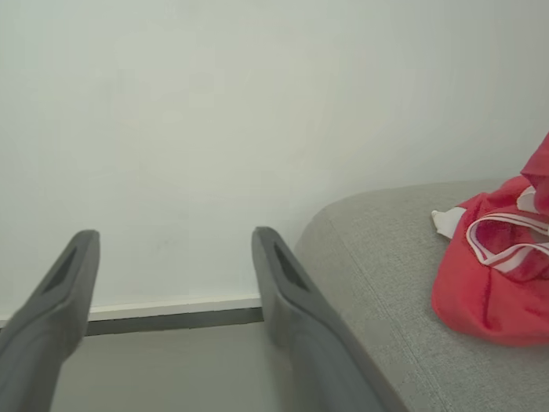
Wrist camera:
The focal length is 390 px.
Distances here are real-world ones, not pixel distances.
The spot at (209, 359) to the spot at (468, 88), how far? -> Close to 60.7 cm.
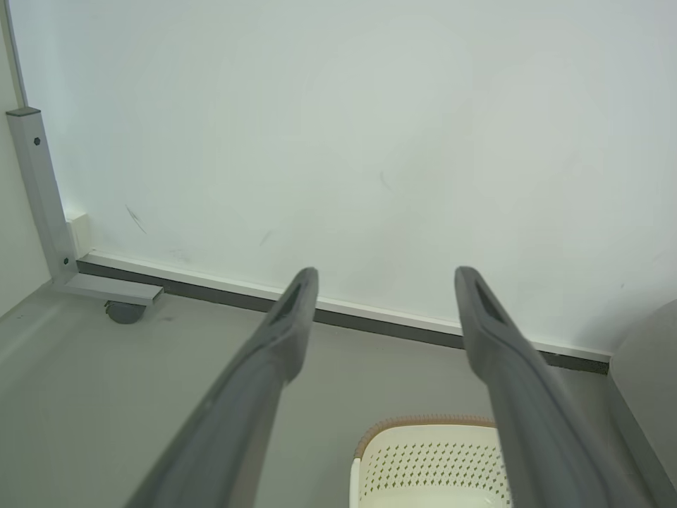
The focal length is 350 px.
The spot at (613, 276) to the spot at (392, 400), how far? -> Close to 52.9 cm.
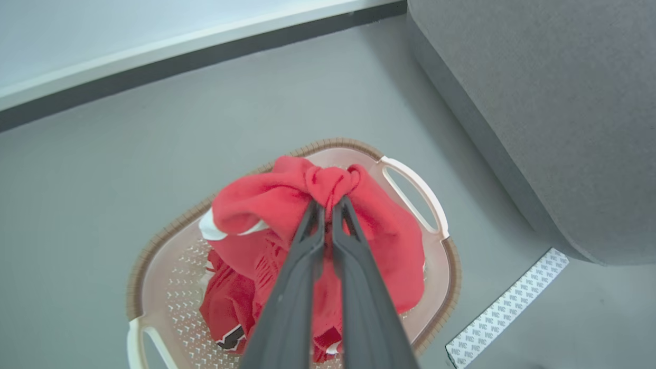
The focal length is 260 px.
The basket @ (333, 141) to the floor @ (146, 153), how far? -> Close to 30.4 cm.
